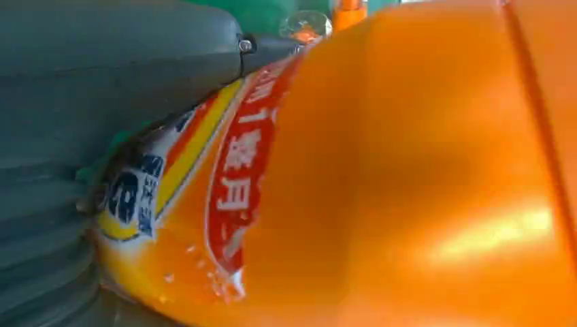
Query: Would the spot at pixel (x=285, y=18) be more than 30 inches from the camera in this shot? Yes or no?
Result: no
